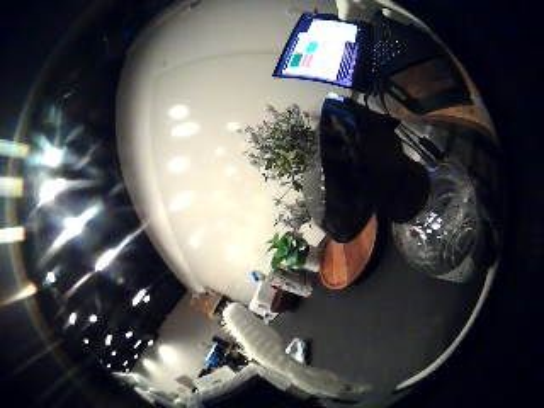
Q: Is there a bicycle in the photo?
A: No, none is visible.
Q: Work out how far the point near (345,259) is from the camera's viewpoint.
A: 277 millimetres
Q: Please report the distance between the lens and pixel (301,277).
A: 478 millimetres
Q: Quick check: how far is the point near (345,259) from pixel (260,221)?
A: 535 millimetres
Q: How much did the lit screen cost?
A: The photo can't show its price.
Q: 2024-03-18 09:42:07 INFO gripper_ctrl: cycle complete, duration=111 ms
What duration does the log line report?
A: 111 ms
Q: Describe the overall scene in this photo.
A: A fisheye view, turned on its side, shows an indoor space with a lit screen, leafy green plants and some wooden surfaces against a pale background. A clear, shiny rounded object sits on the right, and bright points of light streak across the dark left side. The edges of the round view fade to black.
